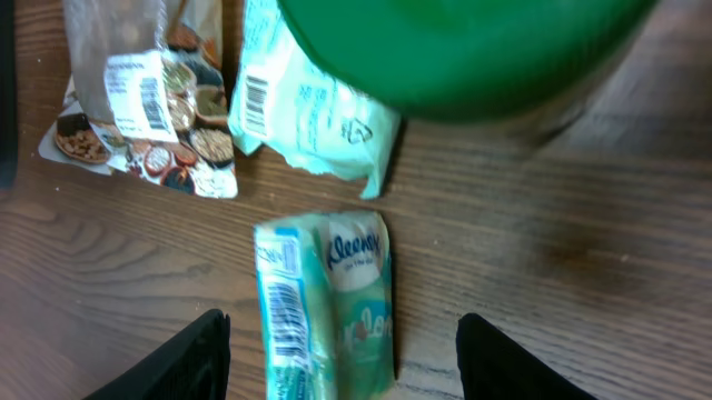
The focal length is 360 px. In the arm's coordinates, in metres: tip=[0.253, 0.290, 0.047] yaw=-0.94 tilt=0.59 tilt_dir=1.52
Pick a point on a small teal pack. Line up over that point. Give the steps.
Small teal pack: at (323, 251)
Spot straight below the gripper: (418, 276)
Offset right in the image ≈ -0.018 m
Offset up in the image ≈ 0.017 m
Image right, in the arm's axes = (cos(yaw), sin(yaw)) = (cos(-0.94), sin(-0.94)) = (0.590, -0.808)
Image up, in the arm's axes = (-sin(yaw), cos(yaw)) = (0.808, 0.590)
Move = offset right * image right + offset up * image up = -0.018 * (0.590, -0.808) + 0.017 * (0.808, 0.590) = (0.003, 0.025) m
Target = tip + move = (0.253, 0.290) + (0.003, 0.025) = (0.256, 0.315) m
Distance to move = sqrt(0.003^2 + 0.025^2) = 0.025 m
Lined up before moving (within 0.02 m)? 0.025 >= 0.02, so no
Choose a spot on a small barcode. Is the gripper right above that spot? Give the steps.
Small barcode: at (287, 320)
Spot straight below the gripper: (418, 276)
Offset right in the image ≈ -0.027 m
Offset up in the image ≈ -0.005 m
Image right, in the arm's axes = (cos(yaw), sin(yaw)) = (cos(-0.94), sin(-0.94)) = (0.590, -0.808)
Image up, in the arm's axes = (-sin(yaw), cos(yaw)) = (0.808, 0.590)
Move = offset right * image right + offset up * image up = -0.027 * (0.590, -0.808) + (-0.005) * (0.808, 0.590) = (-0.020, 0.019) m
Target = tip + move = (0.253, 0.290) + (-0.020, 0.019) = (0.233, 0.309) m
Distance to move = sqrt((-0.020)^2 + 0.019^2) = 0.028 m
Lined up (within 0.02 m)? 0.028 >= 0.02, so no
